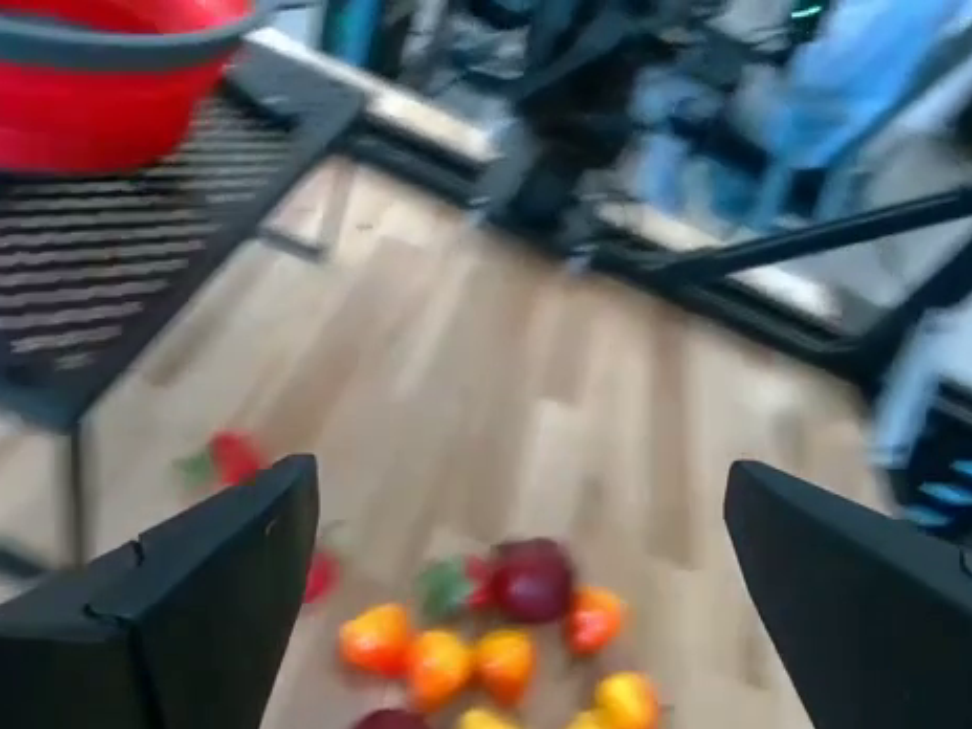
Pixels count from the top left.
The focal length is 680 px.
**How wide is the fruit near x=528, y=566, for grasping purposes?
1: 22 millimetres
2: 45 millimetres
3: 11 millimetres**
2

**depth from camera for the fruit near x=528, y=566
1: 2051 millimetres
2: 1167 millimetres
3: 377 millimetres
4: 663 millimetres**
3

